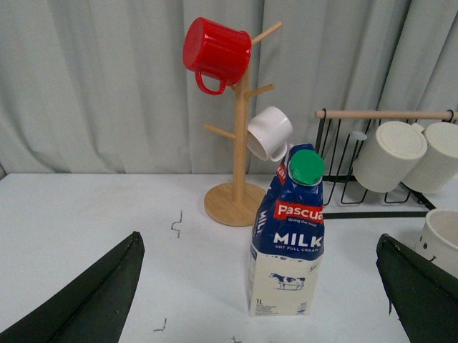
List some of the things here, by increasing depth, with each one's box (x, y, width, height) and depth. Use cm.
- blue milk carton: [248, 144, 76, 172], 27.4 cm
- white cup: [414, 209, 44, 69], 34.7 cm
- red mug: [182, 17, 70, 78], 34.7 cm
- white cup: [353, 121, 74, 72], 41.9 cm
- white cup: [403, 122, 55, 71], 42.9 cm
- white cup: [247, 106, 46, 55], 46.0 cm
- gray curtain: [0, 0, 458, 174], 50.1 cm
- wooden mug tree: [204, 22, 78, 205], 52.0 cm
- black wire dish rack: [315, 109, 139, 110], 55.2 cm

